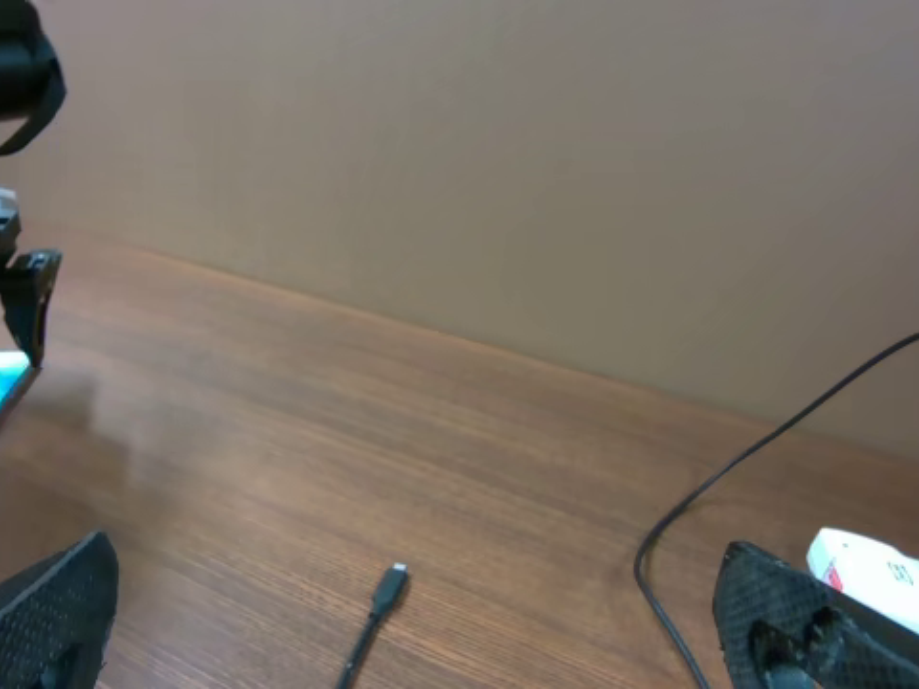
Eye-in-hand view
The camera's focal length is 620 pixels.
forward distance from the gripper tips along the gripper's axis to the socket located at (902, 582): 0.159 metres
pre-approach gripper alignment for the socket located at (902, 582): Right: 0.241 metres, then down: 0.165 metres
